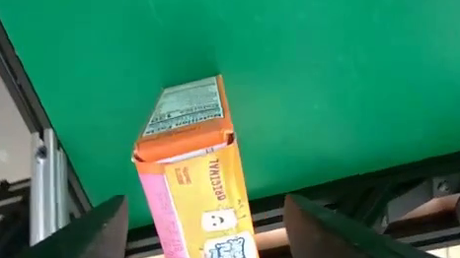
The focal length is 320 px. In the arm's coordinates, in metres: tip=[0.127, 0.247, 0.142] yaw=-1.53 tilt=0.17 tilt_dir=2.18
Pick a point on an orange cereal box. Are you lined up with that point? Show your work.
Orange cereal box: at (195, 204)
Spot straight below the gripper: (218, 189)
Offset right in the picture: about -0.008 m
Offset up in the picture: about -0.007 m
Picture right, in the arm's axes = (cos(yaw), sin(yaw)) = (cos(-1.53), sin(-1.53)) = (0.041, -0.999)
Picture up, in the arm's axes = (-sin(yaw), cos(yaw)) = (0.999, 0.041)
Move = offset right * picture right + offset up * picture up = -0.008 * (0.041, -0.999) + (-0.007) * (0.999, 0.041) = (-0.007, 0.008) m
Goal = tip + move = (0.127, 0.247) + (-0.007, 0.008) = (0.120, 0.255) m
Distance to move = sqrt((-0.007)^2 + 0.008^2) = 0.011 m
Lined up (within 0.02 m)? 0.011 < 0.02, so yes
